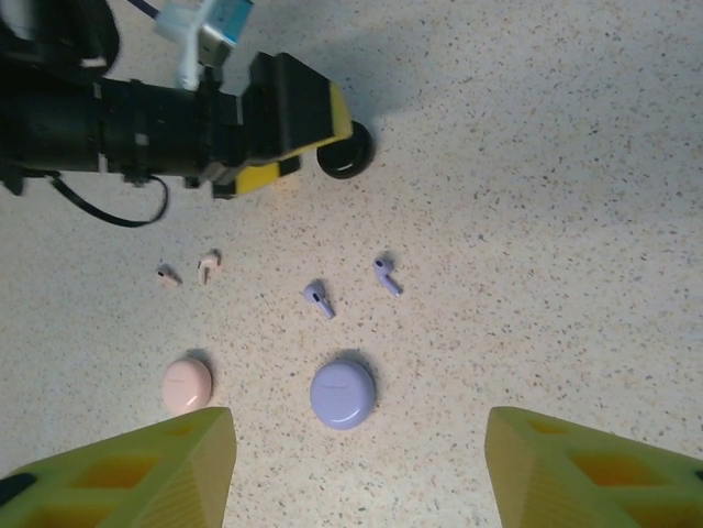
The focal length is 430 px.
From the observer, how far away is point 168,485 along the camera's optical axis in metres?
0.06

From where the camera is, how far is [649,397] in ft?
0.81

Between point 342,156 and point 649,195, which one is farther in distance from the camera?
point 342,156

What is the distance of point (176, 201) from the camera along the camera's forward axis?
447mm

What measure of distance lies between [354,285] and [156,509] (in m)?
0.28

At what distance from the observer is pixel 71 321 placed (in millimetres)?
479

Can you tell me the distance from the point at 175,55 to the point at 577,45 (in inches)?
16.73

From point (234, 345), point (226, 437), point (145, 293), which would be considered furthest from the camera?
point (145, 293)

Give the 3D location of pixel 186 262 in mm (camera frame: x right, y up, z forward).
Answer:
(-165, 6, 423)

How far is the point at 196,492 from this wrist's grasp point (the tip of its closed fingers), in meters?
0.04

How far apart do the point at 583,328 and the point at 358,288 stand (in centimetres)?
15.9

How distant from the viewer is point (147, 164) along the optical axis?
0.26m

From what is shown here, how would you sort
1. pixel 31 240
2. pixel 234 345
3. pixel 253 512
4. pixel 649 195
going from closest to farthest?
pixel 649 195 < pixel 253 512 < pixel 234 345 < pixel 31 240

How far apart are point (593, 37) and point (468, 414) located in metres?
0.28

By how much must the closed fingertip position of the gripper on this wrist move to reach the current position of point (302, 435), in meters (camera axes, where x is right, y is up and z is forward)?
(-0.041, -0.095, 0.240)

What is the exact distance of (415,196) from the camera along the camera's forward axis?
0.33 meters

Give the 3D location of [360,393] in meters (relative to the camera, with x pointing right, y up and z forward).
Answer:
(0.005, -0.087, 0.301)

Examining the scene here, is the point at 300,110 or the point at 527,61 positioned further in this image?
the point at 527,61

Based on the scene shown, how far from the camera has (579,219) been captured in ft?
0.93

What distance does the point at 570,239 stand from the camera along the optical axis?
282 millimetres

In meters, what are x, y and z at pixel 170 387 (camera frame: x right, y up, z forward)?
(-0.159, -0.104, 0.372)

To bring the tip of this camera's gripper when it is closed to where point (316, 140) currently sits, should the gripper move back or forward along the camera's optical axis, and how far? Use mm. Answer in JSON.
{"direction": "forward", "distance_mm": 169}

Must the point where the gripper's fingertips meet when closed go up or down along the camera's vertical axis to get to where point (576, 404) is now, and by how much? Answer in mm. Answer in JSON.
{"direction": "down", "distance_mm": 49}

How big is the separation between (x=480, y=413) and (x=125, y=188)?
0.44 metres

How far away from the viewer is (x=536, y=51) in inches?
12.49

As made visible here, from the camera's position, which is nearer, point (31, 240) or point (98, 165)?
point (98, 165)

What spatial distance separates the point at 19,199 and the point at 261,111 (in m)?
0.52
